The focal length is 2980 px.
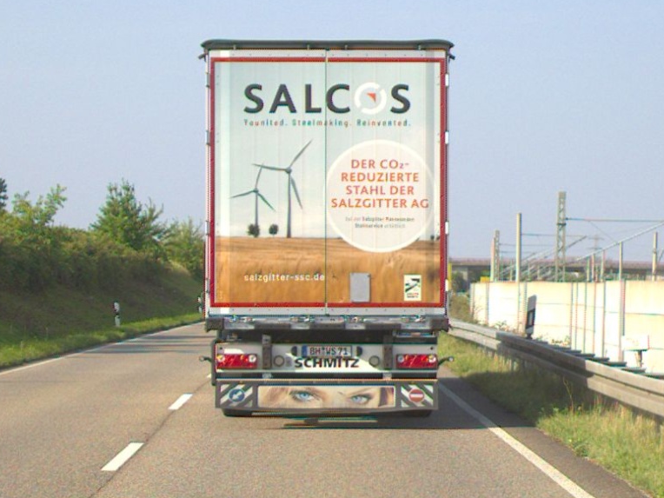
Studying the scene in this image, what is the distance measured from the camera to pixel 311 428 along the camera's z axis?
31601 mm

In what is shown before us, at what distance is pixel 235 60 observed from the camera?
1193 inches

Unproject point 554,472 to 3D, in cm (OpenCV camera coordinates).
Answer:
(184, 183, 2449)

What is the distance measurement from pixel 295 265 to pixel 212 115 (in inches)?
68.5

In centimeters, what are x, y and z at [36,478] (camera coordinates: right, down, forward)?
(-235, 181, 2367)

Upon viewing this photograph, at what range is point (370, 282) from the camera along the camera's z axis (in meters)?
30.5

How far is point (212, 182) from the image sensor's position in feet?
98.6

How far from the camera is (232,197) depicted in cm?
3036

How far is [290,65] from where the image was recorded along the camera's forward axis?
30280 millimetres

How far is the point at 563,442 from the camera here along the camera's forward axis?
94.2ft

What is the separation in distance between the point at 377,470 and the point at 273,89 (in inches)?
256

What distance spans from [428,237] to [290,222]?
4.62ft

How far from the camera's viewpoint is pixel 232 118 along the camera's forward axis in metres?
30.4

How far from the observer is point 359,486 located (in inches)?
900

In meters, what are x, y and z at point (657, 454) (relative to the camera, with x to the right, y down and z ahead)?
(2.70, 1.69, 24.67)

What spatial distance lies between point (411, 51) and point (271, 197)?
207 cm

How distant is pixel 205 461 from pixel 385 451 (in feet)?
6.28

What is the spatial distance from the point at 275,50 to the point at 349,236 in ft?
6.74
